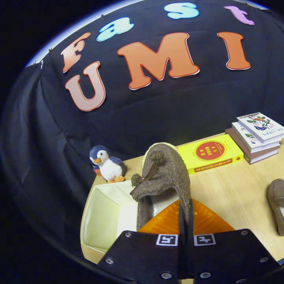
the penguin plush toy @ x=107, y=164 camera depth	23.9 inches
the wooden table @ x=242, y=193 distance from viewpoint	11.4 inches
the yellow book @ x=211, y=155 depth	18.3 inches
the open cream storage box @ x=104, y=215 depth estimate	14.6 inches
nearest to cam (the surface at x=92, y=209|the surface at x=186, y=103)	the surface at x=92, y=209
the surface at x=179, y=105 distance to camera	24.7 inches
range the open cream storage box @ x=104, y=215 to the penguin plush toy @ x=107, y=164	11.2 inches
